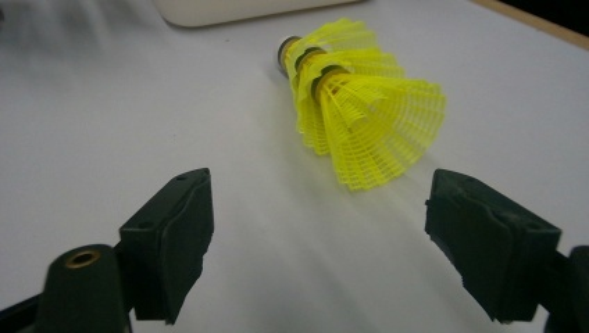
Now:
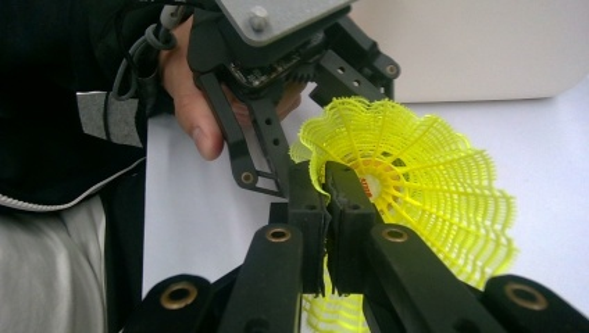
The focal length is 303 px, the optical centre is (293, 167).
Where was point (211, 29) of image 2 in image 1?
out of view
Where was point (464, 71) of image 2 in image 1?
out of view
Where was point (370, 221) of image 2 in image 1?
on the gripper
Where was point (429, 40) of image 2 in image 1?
out of view
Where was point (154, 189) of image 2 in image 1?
out of view
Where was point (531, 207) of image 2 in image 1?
hidden
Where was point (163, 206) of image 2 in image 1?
out of view
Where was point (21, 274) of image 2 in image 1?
out of view
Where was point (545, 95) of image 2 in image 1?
out of view
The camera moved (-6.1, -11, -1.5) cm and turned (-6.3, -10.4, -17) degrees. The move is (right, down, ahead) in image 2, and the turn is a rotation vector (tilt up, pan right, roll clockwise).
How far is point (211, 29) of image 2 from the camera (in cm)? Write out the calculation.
In image 1: out of view, so can't triangulate
Estimated depth ≈ 13.3 cm
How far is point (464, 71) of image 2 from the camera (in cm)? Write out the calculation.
In image 1: out of view, so can't triangulate
Estimated depth ≈ 24.9 cm
